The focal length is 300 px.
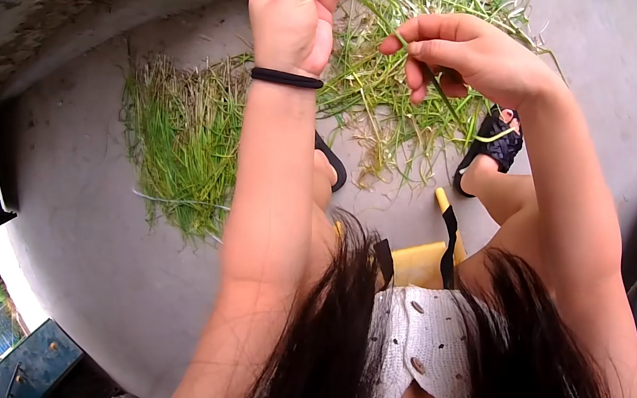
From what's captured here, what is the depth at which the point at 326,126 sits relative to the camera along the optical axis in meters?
0.754

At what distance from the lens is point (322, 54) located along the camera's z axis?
0.214m

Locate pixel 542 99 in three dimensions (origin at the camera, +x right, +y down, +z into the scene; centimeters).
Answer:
(16.2, -7.0, 16.7)

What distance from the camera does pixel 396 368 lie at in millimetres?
209

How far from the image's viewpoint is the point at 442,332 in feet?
0.839

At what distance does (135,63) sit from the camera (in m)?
0.842

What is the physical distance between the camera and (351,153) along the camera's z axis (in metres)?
0.761

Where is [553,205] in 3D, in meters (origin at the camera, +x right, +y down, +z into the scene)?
(0.198, 0.010, 0.202)

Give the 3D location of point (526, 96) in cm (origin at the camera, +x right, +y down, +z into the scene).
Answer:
(15.0, -7.2, 17.2)

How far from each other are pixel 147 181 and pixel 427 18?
1068 millimetres

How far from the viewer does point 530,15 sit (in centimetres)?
50.4

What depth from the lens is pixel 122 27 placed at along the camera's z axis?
686mm

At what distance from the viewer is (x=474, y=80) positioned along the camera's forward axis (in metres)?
0.185
